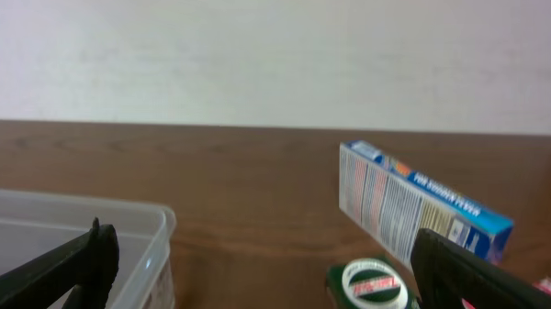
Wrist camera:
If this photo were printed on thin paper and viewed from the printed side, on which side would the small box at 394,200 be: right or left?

right

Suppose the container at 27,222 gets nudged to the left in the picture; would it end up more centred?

no

